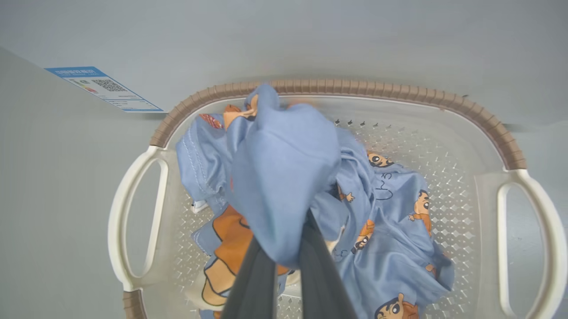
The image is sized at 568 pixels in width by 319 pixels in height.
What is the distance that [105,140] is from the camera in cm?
33.2

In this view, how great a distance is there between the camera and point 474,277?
0.18 meters

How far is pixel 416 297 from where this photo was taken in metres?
0.20

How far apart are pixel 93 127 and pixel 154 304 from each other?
313mm

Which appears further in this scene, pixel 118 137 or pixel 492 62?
pixel 118 137

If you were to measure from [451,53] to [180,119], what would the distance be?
0.21 meters

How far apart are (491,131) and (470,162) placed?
0.03 m

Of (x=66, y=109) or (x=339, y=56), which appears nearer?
(x=339, y=56)

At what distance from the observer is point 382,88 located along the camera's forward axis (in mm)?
165

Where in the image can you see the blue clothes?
(284, 177)

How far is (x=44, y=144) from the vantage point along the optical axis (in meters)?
0.34

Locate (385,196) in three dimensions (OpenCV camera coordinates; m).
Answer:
(0.104, 0.030, 0.221)

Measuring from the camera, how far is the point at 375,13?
0.12 metres

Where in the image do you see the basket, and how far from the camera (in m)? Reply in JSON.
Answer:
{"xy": [399, 88], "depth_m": 0.165}

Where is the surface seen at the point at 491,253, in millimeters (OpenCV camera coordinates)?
(167, 70, 167)

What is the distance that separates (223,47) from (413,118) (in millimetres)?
165

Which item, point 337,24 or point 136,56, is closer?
point 337,24

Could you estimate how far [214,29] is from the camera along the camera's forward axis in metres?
0.15

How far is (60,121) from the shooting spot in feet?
1.11
